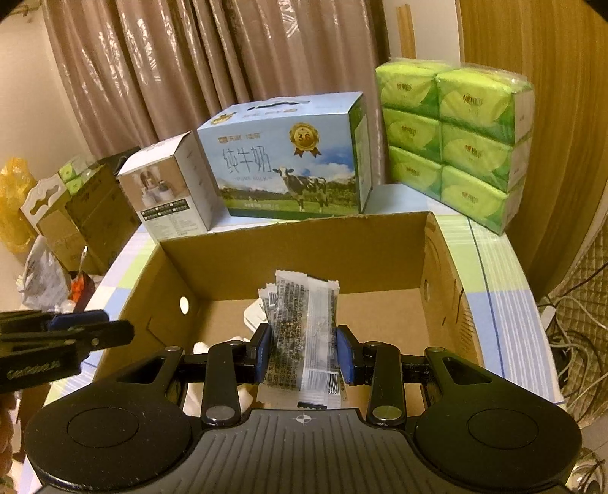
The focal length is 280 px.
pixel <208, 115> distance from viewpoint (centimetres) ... 124
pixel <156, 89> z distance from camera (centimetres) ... 112
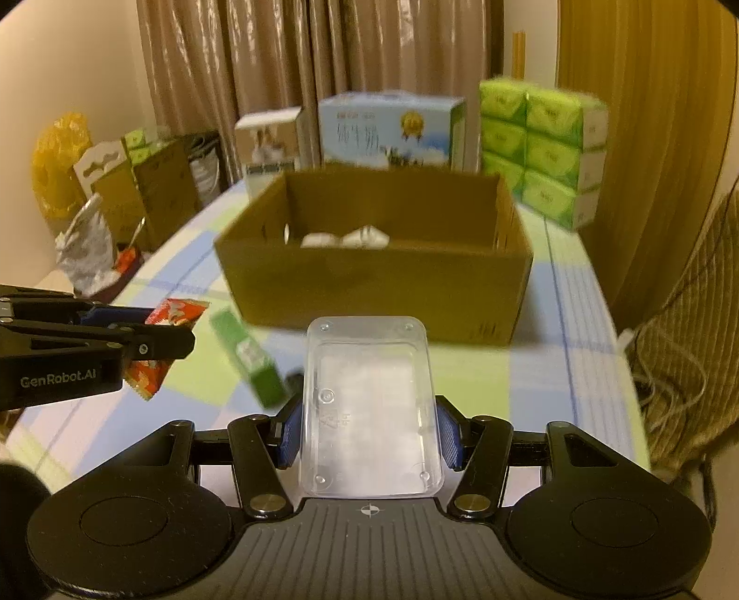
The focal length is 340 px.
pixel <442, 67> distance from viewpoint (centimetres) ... 124
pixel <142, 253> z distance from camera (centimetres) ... 116
